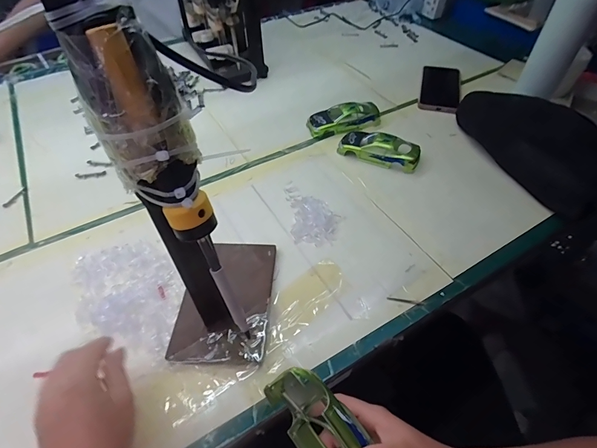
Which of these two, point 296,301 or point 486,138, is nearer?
point 296,301

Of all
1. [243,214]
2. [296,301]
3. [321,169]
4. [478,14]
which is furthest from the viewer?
[478,14]

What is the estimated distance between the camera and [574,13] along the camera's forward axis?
1.512 ft

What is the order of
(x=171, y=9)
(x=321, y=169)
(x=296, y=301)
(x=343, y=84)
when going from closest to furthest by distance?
(x=296, y=301)
(x=321, y=169)
(x=343, y=84)
(x=171, y=9)

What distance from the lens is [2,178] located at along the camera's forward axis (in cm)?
54.5

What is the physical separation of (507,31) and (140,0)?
3.433ft

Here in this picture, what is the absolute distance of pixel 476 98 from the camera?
565 mm

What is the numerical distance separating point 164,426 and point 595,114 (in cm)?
76.3

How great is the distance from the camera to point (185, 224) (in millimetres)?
207

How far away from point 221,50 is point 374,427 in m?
0.716

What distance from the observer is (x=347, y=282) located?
419 mm

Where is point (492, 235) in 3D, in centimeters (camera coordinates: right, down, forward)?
(26.9, 1.6, 47.9)

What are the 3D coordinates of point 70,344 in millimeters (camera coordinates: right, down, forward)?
(-250, 133, 379)

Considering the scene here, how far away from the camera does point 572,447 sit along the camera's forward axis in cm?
31.0

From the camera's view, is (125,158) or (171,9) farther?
(171,9)

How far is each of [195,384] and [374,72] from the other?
2.200 ft

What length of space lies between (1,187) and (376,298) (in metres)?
0.583

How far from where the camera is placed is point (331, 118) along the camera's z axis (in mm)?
608

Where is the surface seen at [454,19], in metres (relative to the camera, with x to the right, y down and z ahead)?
(0.420, -0.550, 0.926)

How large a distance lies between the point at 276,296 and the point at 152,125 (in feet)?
0.900

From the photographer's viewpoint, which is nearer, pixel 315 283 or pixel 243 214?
pixel 315 283

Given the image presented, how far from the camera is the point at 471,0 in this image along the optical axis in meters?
0.849

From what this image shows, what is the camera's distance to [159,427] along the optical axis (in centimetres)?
32.6
